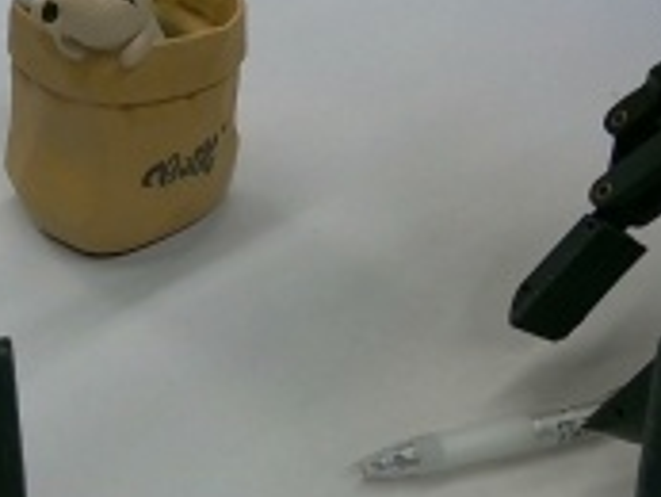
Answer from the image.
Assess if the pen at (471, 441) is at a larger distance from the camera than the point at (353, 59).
nope
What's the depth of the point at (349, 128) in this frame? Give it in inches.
approx. 15.1 in
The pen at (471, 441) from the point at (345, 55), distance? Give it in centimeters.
approx. 25.7 cm
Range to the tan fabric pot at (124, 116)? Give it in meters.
approx. 0.259 m
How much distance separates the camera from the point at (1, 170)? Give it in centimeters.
approx. 32.0 cm
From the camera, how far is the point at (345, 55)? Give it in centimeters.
approx. 44.3 cm
